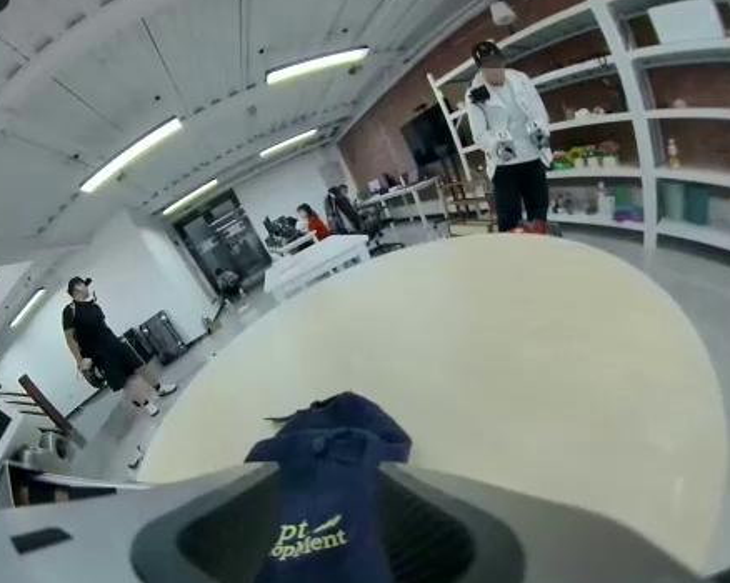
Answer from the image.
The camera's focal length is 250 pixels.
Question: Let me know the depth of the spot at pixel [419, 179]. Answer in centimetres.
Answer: 430.1 centimetres.

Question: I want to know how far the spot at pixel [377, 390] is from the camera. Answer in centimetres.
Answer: 31.3 centimetres.

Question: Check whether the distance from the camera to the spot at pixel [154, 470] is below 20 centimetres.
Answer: No.

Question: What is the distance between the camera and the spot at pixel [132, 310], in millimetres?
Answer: 3394 millimetres.

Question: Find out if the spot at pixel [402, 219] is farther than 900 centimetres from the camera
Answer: No.

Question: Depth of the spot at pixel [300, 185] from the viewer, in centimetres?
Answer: 598.6 centimetres.

